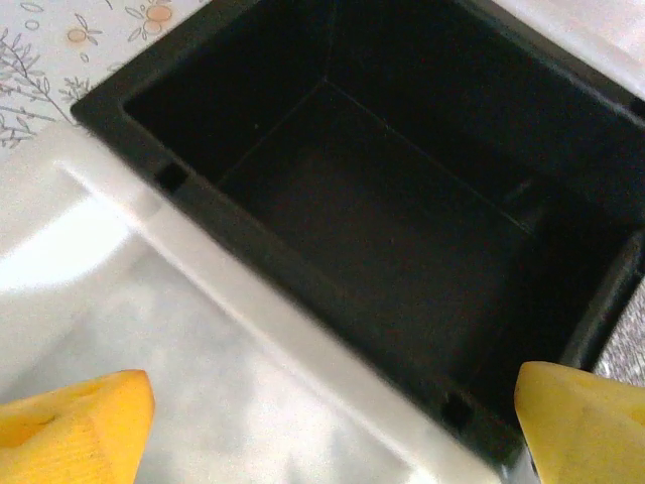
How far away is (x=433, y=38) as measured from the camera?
0.15 m

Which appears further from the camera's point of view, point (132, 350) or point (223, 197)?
point (132, 350)

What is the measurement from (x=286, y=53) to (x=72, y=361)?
0.15 meters

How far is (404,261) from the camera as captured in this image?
0.18 metres

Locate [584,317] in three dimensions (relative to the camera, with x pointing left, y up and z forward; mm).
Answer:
(-86, -25, 130)

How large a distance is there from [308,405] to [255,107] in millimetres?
128

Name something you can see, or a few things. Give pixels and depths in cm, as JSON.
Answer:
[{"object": "black container", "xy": [383, 232], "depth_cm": 18.3}]

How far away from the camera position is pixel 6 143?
17.9 cm

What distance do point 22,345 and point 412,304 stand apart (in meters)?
0.16

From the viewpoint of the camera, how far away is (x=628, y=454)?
0.197 feet

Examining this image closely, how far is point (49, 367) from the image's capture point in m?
0.15

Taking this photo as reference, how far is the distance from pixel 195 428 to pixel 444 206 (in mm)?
146

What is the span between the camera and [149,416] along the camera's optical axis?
0.09m

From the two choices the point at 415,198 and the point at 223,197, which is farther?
the point at 415,198

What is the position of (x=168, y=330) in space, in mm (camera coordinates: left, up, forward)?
(65, -36, 161)

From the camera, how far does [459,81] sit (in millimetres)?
158

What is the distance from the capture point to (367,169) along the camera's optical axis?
0.19 m

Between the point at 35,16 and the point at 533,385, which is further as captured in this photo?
the point at 35,16
